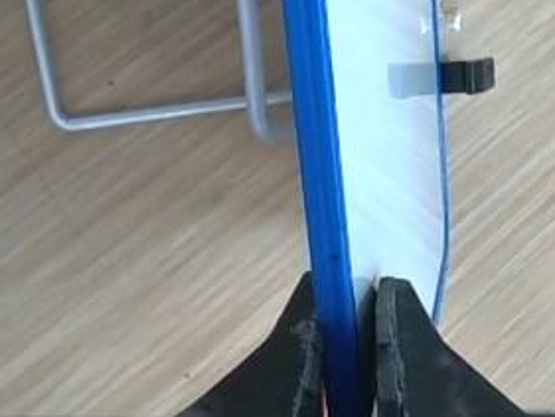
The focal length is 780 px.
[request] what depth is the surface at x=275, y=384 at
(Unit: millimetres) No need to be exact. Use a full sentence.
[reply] Seen from the camera, the surface at x=275, y=384 lies at a depth of 92 mm.
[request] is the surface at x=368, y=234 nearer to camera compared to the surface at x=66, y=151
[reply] yep
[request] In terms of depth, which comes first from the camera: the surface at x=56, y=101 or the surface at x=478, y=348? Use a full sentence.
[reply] Looking at the surface at x=56, y=101 and the surface at x=478, y=348, the camera sits closer to the surface at x=56, y=101.
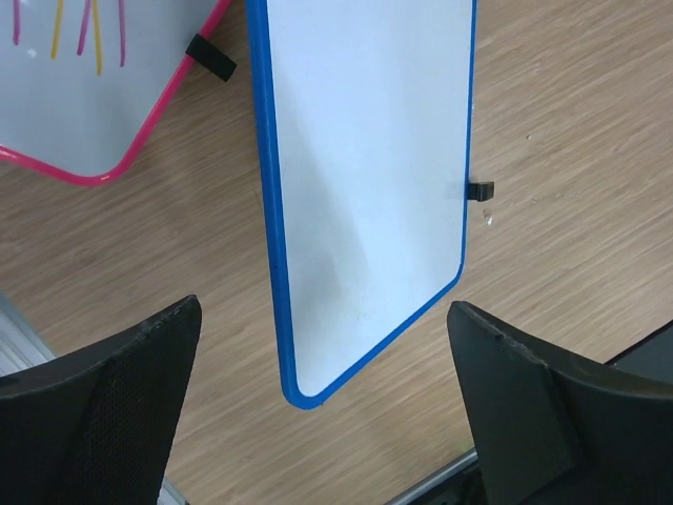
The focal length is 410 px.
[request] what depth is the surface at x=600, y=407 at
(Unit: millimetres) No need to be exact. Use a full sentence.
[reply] Seen from the camera, the surface at x=600, y=407 lies at a depth of 68 mm.
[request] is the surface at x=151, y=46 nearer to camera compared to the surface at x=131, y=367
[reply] nope
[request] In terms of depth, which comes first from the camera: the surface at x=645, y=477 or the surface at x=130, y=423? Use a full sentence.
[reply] Looking at the surface at x=645, y=477 and the surface at x=130, y=423, the camera sits closer to the surface at x=645, y=477.
